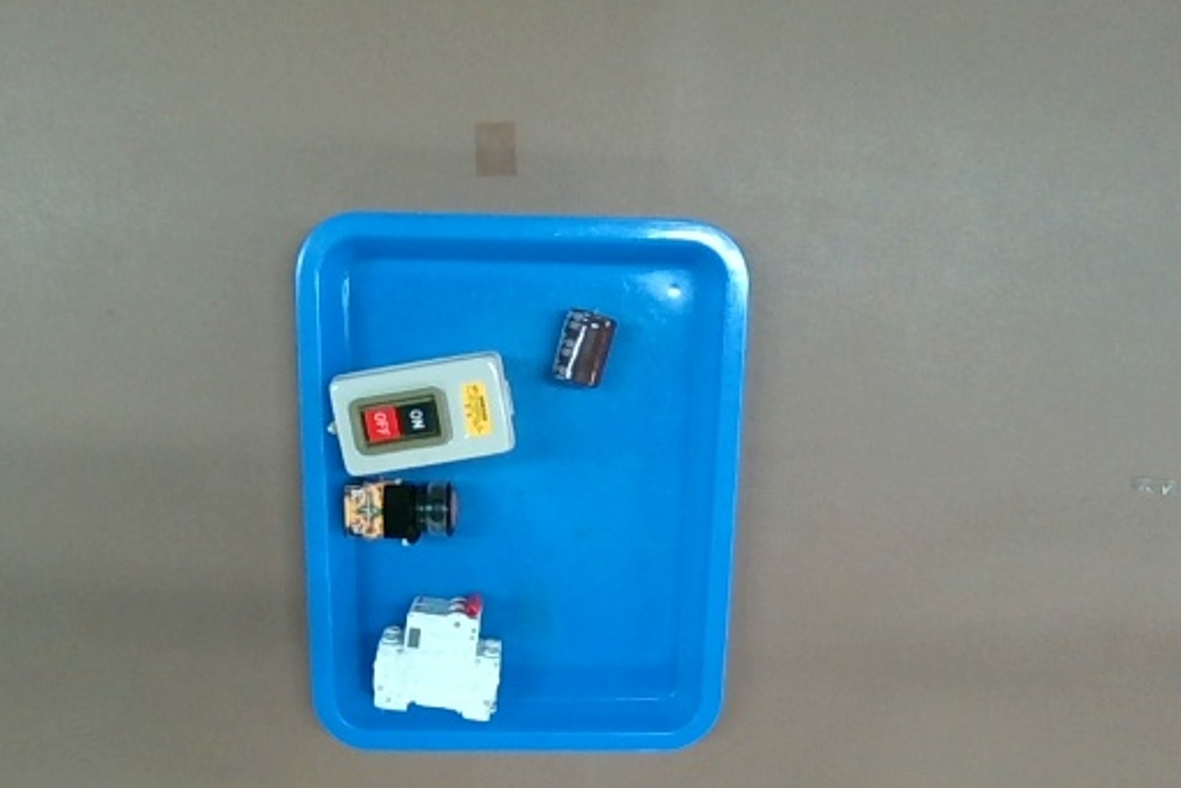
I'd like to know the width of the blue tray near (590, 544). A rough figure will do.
26 centimeters.
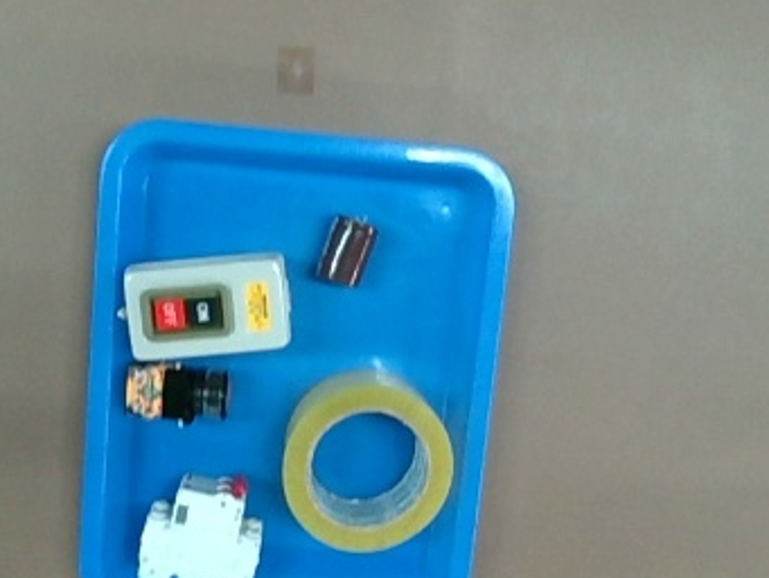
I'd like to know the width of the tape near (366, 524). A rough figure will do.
11 centimeters.
